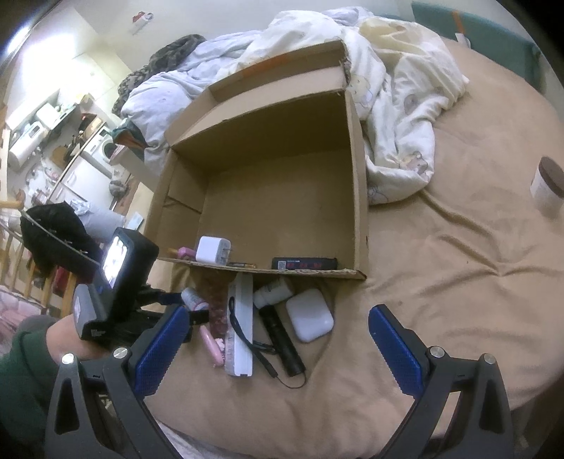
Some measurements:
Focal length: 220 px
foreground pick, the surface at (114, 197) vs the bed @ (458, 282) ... The bed @ (458, 282).
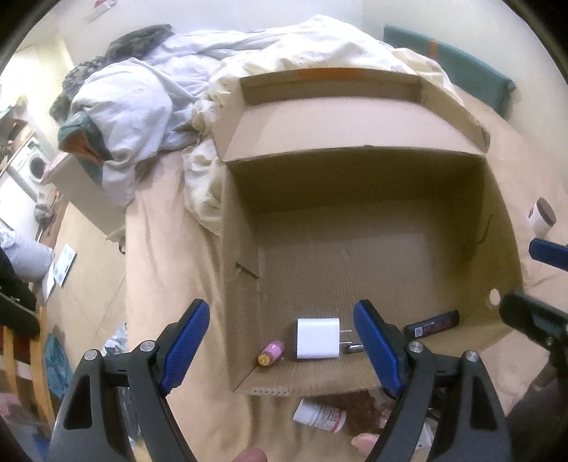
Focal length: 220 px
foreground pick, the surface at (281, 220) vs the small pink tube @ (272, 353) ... The small pink tube @ (272, 353).
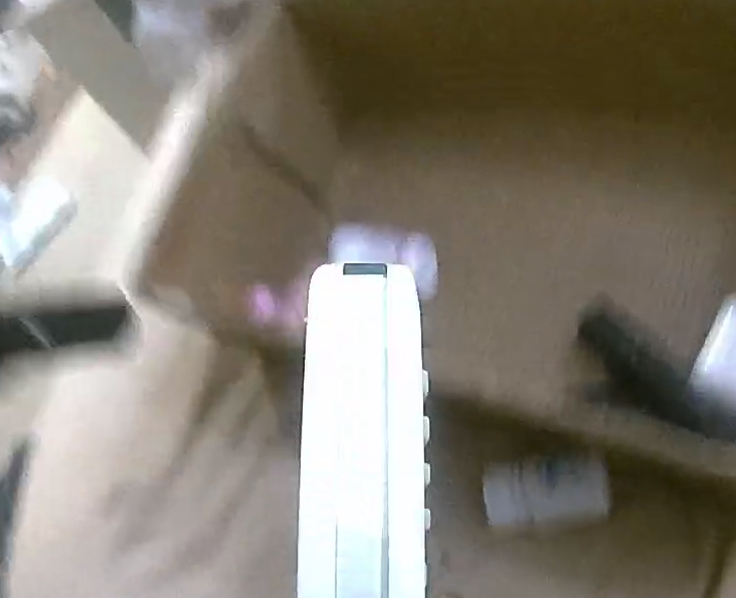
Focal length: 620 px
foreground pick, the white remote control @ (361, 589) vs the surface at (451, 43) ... The white remote control @ (361, 589).
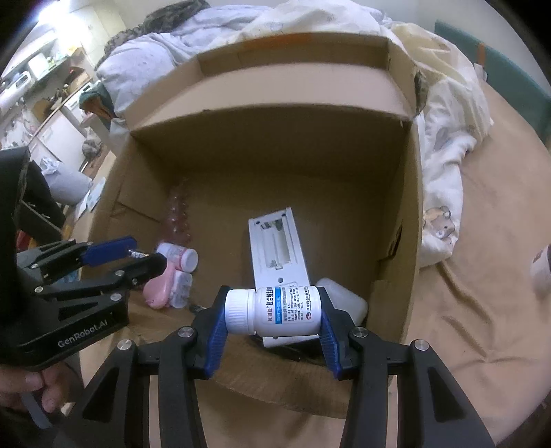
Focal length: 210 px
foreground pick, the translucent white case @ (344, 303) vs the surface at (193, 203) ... The translucent white case @ (344, 303).
